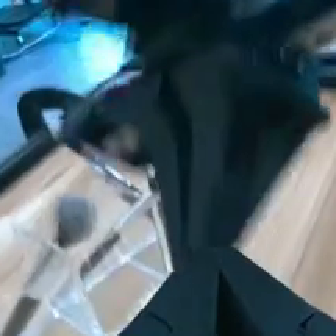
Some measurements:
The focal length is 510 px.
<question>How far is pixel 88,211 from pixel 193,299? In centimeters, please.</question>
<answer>19.9 centimeters</answer>
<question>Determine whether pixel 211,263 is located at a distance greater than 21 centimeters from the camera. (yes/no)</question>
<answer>no</answer>
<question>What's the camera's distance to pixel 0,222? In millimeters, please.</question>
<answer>Its depth is about 487 millimeters.</answer>
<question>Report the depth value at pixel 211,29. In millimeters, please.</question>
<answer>The depth is 181 millimeters.</answer>
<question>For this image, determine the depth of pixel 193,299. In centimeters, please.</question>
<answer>It's 7.8 centimeters away.</answer>
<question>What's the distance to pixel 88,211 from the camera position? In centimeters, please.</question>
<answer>Looks like 27.1 centimeters.</answer>
